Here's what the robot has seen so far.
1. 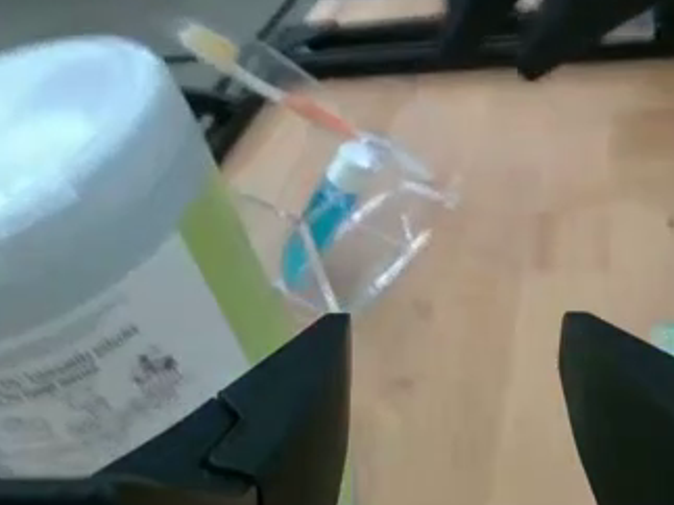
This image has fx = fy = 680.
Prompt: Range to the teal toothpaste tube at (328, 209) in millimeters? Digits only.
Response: 382

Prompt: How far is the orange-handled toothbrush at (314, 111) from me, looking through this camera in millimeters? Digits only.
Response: 425

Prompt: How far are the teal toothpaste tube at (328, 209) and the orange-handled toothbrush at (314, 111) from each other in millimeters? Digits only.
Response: 78

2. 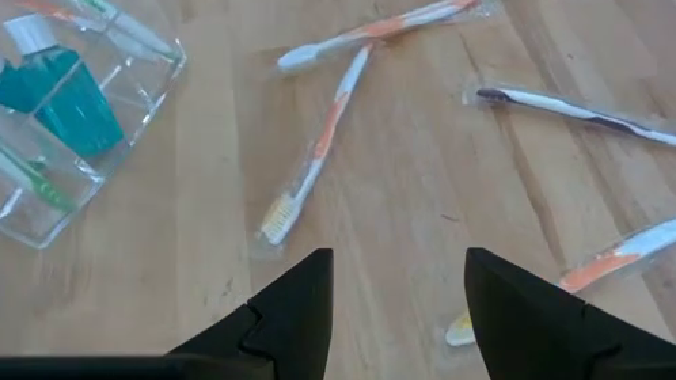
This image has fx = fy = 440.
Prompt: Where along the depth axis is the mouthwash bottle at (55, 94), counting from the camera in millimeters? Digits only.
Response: 279

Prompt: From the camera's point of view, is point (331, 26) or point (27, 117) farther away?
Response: point (331, 26)

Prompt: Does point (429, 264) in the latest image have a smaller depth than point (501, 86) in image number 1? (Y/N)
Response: Y.

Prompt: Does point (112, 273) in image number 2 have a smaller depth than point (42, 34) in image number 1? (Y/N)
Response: Y.

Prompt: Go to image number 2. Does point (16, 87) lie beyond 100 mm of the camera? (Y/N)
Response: Y.

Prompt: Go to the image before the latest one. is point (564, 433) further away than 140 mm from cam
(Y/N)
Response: Y.

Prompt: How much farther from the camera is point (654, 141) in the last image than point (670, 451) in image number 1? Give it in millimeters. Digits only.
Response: 227

